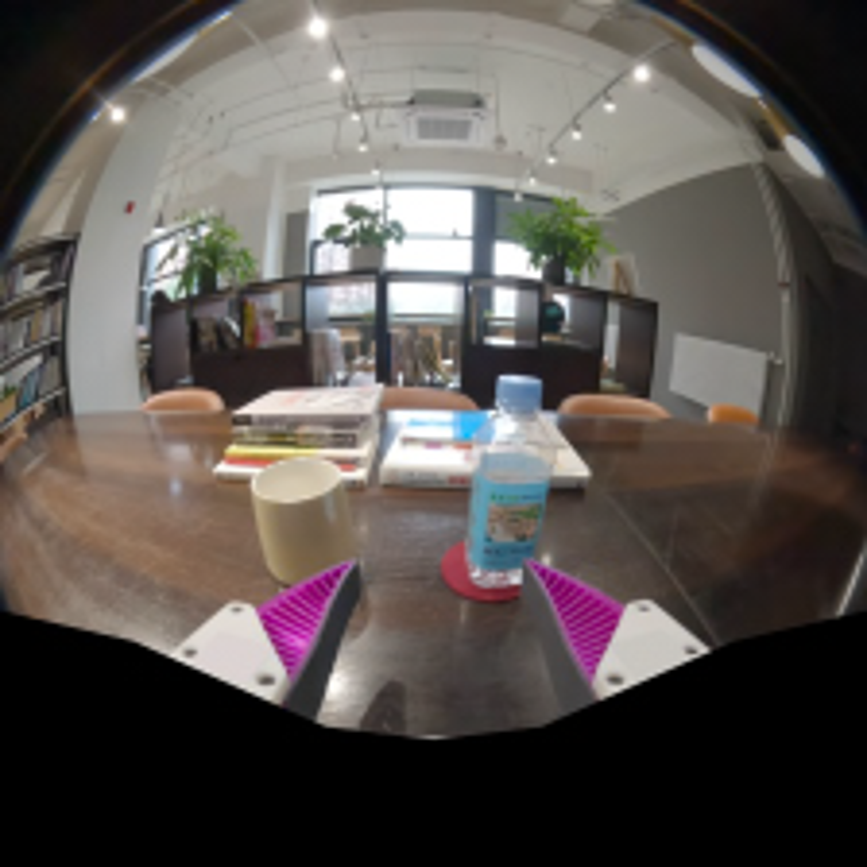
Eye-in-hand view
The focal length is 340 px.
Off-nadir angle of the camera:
71 degrees
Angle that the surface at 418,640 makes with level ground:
0 degrees
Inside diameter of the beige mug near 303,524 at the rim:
3 inches
